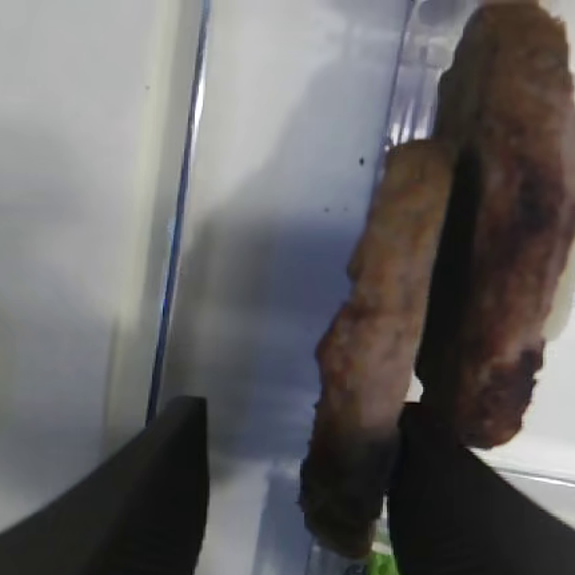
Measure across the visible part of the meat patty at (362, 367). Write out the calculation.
Real size: about 7.6 cm
Edges: (324, 543), (412, 143)
Apparent size = sqrt((412 - 324)^2 + (543 - 143)^2) = 410 px
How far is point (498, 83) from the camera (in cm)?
10.9
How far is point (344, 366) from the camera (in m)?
0.110
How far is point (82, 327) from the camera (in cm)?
20.6
